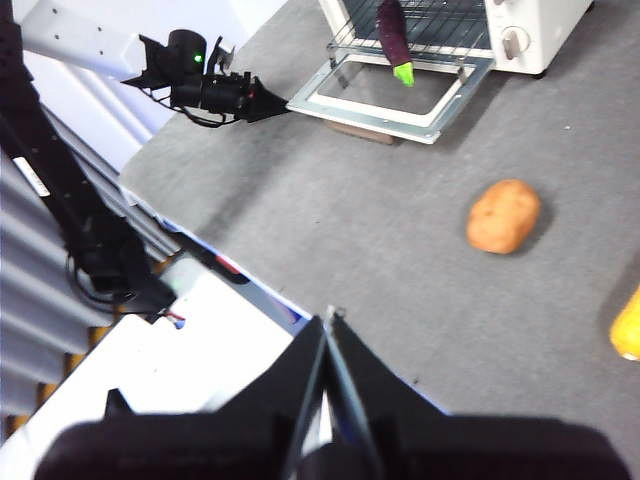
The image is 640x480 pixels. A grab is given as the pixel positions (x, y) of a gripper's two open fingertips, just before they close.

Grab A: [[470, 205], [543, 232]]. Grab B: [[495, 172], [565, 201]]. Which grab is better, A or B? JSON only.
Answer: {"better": "A", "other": "slips"}

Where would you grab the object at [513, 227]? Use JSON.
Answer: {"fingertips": [[473, 201], [539, 236]]}

